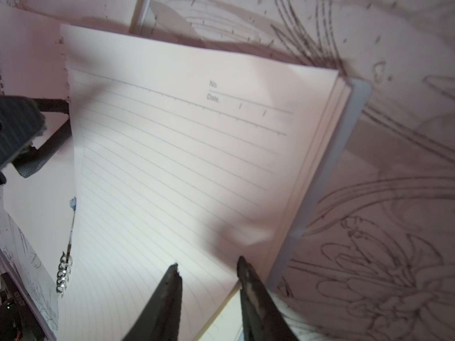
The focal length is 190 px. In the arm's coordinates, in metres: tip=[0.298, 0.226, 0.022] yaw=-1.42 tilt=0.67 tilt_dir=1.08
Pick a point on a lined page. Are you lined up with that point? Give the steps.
Lined page: pixel (196, 126)
Where the gripper would land, going straight down: (224, 263)
Offset right in the image: about -0.013 m
Offset up in the image: about 0.070 m
Image right, in the arm's axes = (cos(yaw), sin(yaw)) = (cos(-1.42), sin(-1.42)) = (0.150, -0.989)
Image up, in the arm's axes = (-sin(yaw), cos(yaw)) = (0.989, 0.150)
Move = offset right * image right + offset up * image up = -0.013 * (0.150, -0.989) + 0.070 * (0.989, 0.150) = (0.067, 0.023) m
Target = tip + move = (0.298, 0.226) + (0.067, 0.023) = (0.365, 0.249) m
Distance to move = sqrt(0.067^2 + 0.023^2) = 0.071 m
Lined up (within 0.02 m)? 0.071 >= 0.02, so no
